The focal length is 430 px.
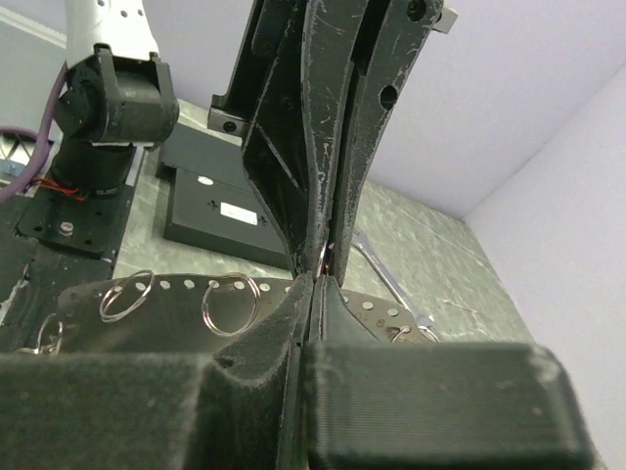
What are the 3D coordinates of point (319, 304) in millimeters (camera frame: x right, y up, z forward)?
(2, -18, 112)

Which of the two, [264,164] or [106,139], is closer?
[264,164]

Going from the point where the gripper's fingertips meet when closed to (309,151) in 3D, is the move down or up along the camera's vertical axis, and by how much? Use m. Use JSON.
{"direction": "up", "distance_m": 0.049}

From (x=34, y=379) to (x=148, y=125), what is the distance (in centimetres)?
38.5

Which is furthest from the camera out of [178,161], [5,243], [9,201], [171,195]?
[178,161]

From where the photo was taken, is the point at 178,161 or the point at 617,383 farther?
the point at 617,383

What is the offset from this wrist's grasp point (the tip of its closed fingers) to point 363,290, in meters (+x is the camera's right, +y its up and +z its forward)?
(0.068, -0.058, 0.437)

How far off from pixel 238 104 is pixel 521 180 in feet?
2.784

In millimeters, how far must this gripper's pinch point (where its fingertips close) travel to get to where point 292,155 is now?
59

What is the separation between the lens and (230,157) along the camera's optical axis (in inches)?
23.33

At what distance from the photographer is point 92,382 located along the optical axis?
33 mm

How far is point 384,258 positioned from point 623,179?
447 millimetres

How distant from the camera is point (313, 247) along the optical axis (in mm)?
156

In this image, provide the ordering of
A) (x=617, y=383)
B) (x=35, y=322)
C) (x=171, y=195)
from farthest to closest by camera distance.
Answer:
(x=617, y=383)
(x=171, y=195)
(x=35, y=322)

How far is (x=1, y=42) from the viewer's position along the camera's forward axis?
539 millimetres

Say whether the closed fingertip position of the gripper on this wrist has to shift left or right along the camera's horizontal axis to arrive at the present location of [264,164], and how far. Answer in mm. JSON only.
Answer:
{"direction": "left", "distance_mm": 23}

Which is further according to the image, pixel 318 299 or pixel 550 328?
pixel 550 328

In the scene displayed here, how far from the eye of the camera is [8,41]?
546mm

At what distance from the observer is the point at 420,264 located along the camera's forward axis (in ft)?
2.369

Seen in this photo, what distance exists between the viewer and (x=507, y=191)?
36.13 inches

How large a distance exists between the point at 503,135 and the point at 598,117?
0.173 meters

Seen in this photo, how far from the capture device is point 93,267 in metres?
0.394

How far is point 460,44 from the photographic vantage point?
27.43 inches

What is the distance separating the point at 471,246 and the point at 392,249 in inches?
11.13

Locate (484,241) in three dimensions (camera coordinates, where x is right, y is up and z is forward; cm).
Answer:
(38.4, -1.4, 92.8)

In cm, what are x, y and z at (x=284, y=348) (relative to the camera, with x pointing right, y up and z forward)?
(-0.5, -2.2, 8.3)

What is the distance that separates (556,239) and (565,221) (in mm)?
38
